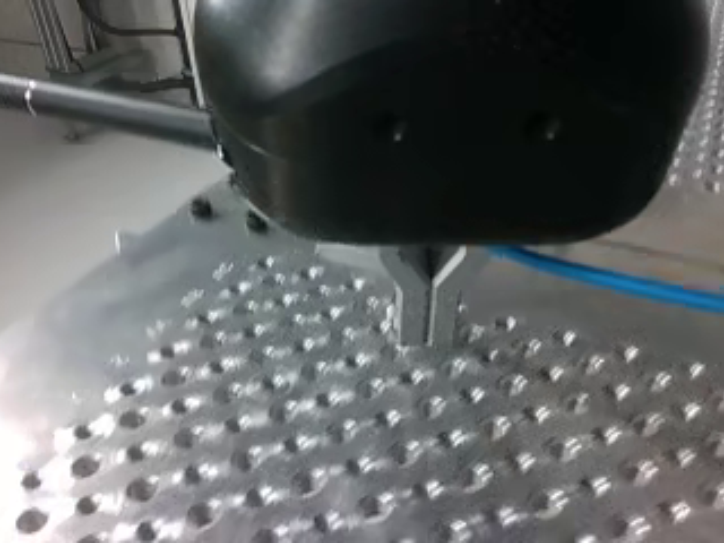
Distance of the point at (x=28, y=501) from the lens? 7.2in.
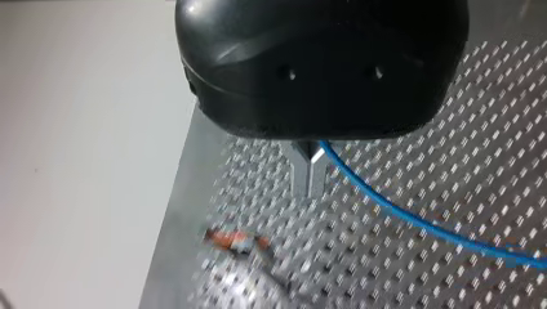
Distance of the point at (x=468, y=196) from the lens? 14.2in.
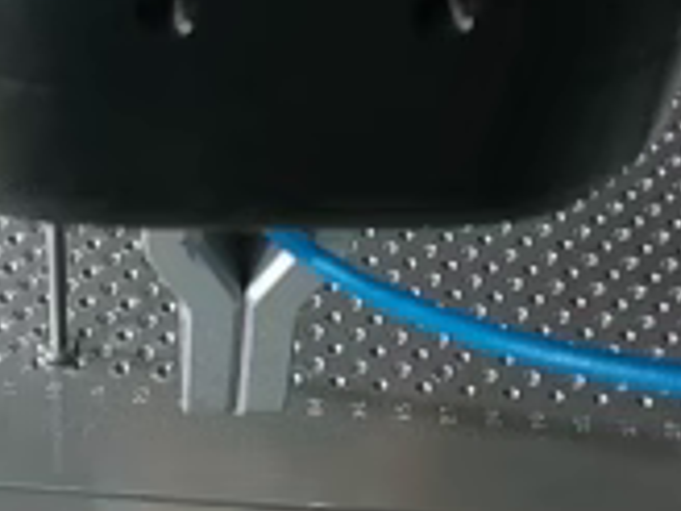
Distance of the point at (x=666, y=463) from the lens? 23.1in.
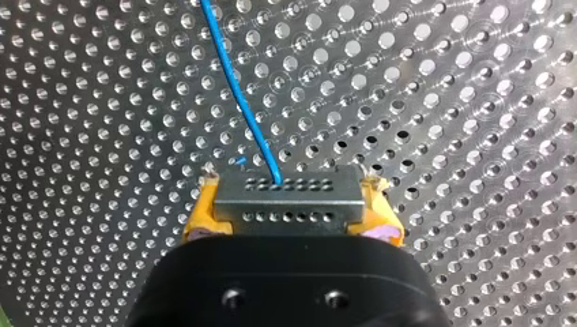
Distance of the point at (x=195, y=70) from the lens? 11.1in.
